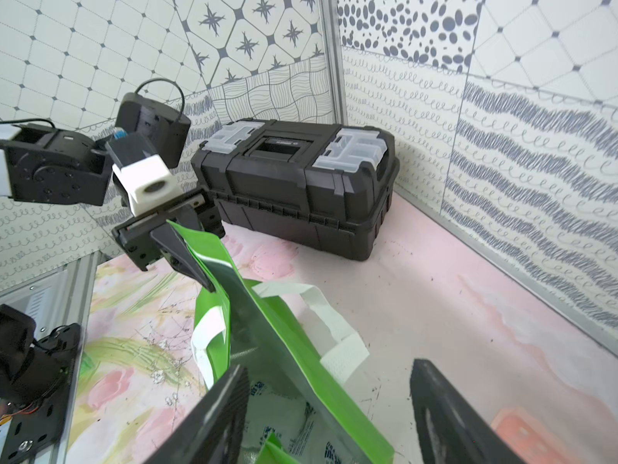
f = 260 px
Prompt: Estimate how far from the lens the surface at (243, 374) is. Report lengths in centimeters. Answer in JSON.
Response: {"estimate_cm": 9.2}

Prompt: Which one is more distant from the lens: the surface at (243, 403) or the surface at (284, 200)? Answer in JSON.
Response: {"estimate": "surface at (284, 200)"}

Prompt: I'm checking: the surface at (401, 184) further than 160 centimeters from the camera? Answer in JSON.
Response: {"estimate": false}

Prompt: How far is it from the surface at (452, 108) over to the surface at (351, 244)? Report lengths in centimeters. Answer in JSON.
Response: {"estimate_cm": 28.6}

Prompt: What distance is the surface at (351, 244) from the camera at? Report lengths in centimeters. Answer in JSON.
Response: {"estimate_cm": 47.3}

